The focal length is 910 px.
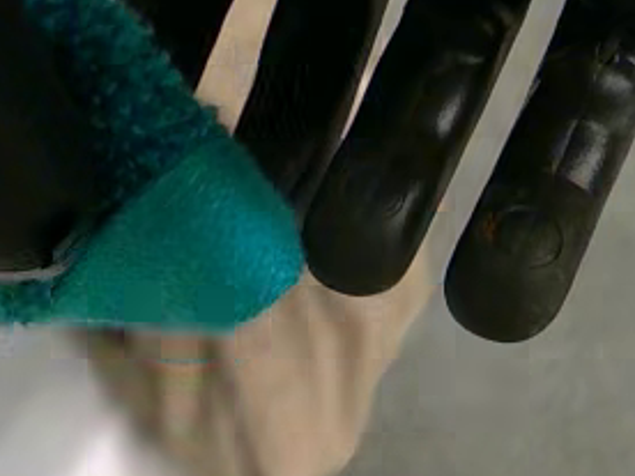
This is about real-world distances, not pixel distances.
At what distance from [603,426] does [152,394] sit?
543 millimetres

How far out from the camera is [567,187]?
12.3 centimetres

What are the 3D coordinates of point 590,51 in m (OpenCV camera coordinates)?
(0.035, -0.024, 0.125)

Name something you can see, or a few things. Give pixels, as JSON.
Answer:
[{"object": "towel", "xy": [169, 242]}]

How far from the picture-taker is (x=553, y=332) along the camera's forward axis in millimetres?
717

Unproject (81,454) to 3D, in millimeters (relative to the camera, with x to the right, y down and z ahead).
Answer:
(-70, 64, 261)

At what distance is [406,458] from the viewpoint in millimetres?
804

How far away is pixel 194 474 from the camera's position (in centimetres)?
30.1

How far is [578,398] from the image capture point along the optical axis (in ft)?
2.414

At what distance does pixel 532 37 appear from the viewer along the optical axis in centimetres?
62.8

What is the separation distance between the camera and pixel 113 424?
0.908ft

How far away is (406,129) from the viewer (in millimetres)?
130
